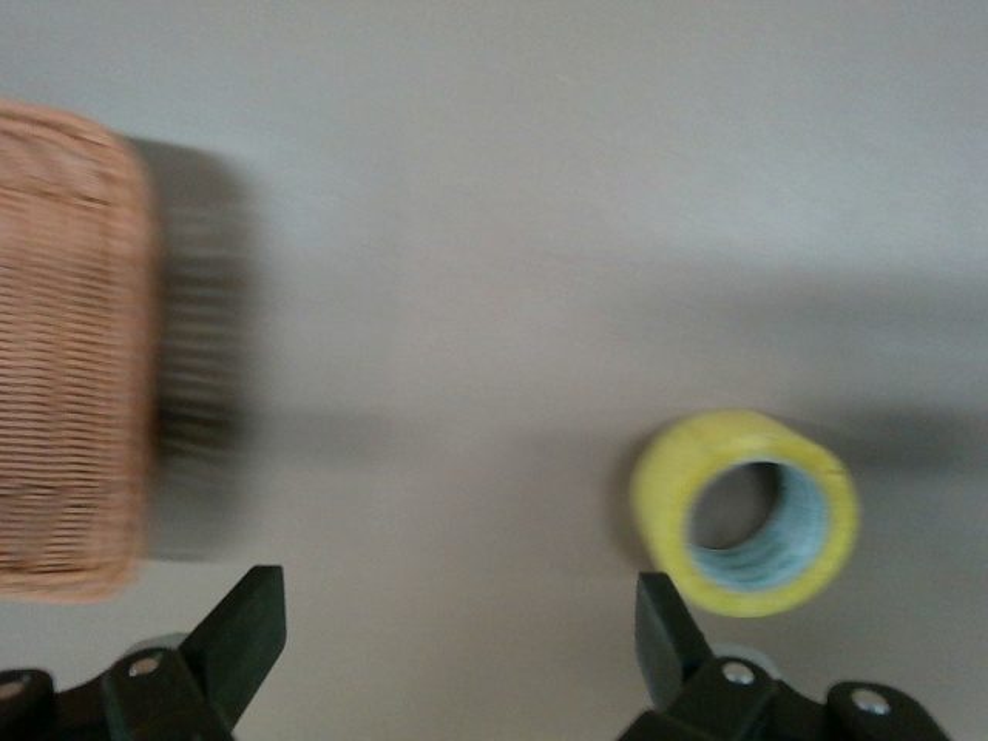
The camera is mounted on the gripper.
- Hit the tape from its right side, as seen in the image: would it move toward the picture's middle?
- Yes.
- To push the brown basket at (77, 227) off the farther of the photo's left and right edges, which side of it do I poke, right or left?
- Left.
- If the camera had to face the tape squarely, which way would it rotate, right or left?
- Right.
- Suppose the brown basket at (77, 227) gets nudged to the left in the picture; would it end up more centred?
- No.
